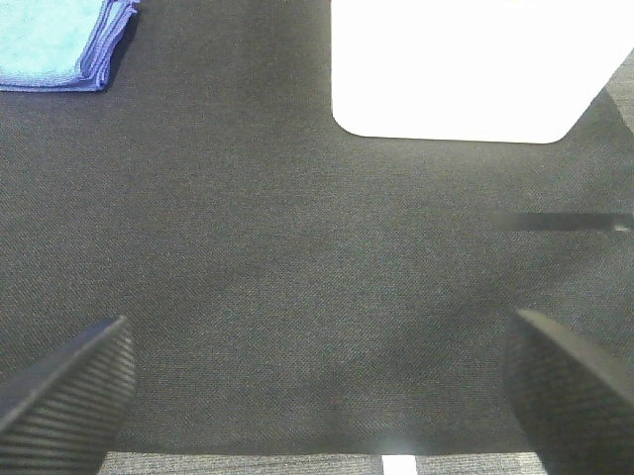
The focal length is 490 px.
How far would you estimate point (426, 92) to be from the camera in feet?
1.25

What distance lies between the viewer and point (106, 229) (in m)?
0.38

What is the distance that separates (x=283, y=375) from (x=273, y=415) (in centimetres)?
2.5

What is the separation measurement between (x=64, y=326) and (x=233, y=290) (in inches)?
4.44

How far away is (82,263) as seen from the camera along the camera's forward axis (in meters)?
0.36

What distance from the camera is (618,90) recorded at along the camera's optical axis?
467 mm

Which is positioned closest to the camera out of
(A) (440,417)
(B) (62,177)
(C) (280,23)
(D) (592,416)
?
(D) (592,416)

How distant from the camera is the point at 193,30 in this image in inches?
19.52

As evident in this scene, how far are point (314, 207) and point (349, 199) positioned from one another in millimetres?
29

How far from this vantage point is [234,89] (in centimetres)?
45.5

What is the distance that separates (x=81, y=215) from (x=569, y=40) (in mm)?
367

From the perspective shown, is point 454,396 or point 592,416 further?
point 454,396

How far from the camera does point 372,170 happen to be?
41.1 centimetres

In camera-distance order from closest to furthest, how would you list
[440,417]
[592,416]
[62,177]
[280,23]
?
[592,416], [440,417], [62,177], [280,23]

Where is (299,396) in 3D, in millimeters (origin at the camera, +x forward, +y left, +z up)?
(314, 11, -111)

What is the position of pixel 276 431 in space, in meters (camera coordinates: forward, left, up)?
(0.303, 0.025, -0.129)

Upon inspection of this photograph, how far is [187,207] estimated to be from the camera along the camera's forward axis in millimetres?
388

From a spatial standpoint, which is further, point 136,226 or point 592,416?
point 136,226

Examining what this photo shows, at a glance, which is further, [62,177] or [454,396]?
[62,177]

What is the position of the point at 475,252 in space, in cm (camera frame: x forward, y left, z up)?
(37.2, -11.8, -2.4)

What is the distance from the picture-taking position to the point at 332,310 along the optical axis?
0.35 meters

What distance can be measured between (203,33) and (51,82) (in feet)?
0.48

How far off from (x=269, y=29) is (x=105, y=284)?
0.975 feet
